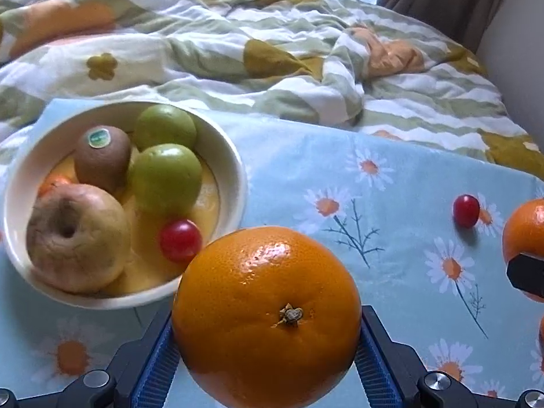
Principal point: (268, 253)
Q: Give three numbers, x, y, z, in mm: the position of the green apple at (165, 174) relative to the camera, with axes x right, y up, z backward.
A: (-72, 31, -243)
